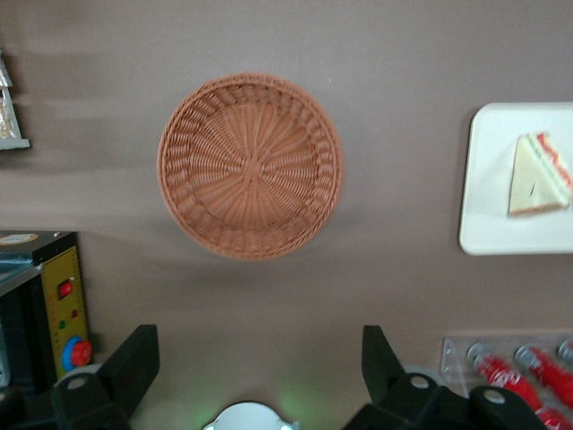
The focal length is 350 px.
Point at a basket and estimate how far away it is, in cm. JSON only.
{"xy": [251, 165], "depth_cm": 59.0}
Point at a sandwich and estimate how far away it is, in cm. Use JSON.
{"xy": [536, 175], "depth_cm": 61.4}
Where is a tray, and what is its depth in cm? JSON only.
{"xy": [492, 215], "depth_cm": 62.9}
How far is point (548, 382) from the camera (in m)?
0.643
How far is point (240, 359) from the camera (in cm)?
69.0
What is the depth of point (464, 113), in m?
0.590
